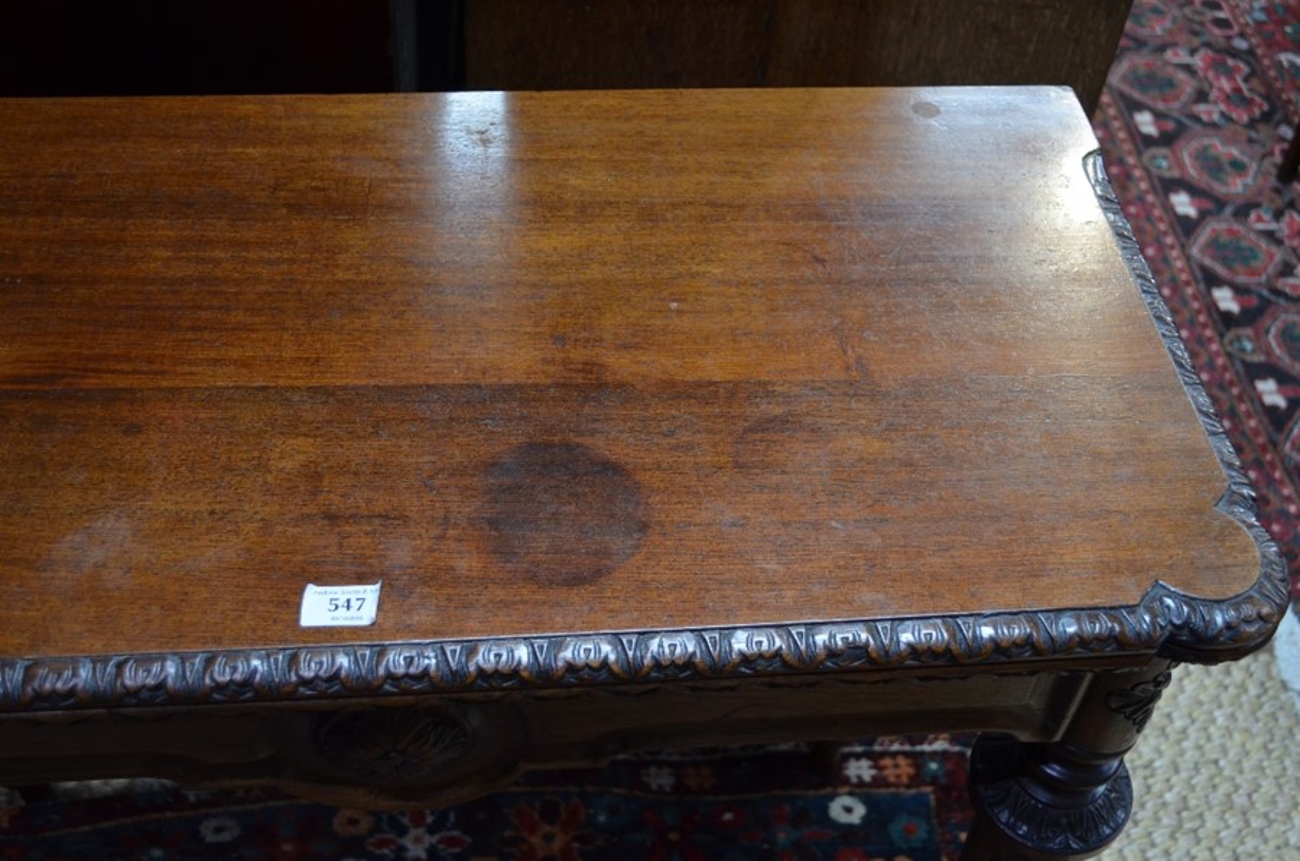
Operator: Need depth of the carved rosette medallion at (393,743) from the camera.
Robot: 4.1 feet.
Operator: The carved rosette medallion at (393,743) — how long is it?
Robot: Roughly 0.3 feet at its longest.
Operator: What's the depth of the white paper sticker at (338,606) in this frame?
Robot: 3.9 feet, roughly.
